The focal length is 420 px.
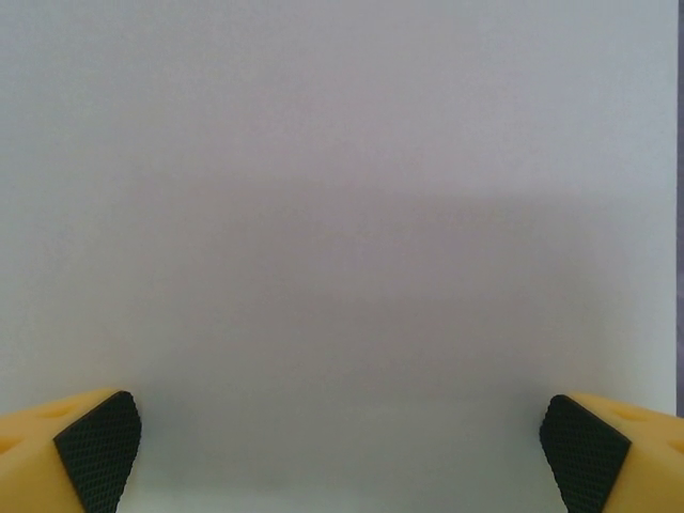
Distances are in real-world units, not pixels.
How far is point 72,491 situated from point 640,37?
14.0 cm

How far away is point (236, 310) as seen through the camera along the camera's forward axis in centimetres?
9.0

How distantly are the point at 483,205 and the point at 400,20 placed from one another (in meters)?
0.042

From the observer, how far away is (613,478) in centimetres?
7.2

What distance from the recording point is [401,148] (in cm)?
8.8

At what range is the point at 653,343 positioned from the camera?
0.292ft

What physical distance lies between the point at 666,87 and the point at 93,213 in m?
0.123

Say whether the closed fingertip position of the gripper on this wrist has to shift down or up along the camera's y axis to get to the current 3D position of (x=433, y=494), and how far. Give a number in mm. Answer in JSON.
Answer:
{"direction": "down", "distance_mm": 17}

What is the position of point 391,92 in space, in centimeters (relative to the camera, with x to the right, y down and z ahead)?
(1.1, -3.4, 8.7)

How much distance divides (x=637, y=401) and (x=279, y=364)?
7.7 centimetres

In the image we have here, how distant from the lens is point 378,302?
0.293ft

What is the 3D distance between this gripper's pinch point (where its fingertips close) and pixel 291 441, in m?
0.013

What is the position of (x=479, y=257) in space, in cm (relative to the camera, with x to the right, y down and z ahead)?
(3.0, 0.0, 8.9)

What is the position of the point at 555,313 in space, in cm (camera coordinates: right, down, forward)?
(4.6, 1.2, 8.9)

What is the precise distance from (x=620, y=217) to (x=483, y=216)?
29 millimetres

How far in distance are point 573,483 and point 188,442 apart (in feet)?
0.266

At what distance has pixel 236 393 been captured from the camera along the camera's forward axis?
0.090m

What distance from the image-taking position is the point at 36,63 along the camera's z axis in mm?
88

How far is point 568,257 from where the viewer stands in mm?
88

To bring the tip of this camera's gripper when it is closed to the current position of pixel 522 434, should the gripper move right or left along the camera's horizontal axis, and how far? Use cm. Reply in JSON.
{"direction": "right", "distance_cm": 3.9}

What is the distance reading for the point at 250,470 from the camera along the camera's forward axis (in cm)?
9.1

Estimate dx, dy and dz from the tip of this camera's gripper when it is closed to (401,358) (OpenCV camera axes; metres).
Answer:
(0.013, -0.013, -0.004)
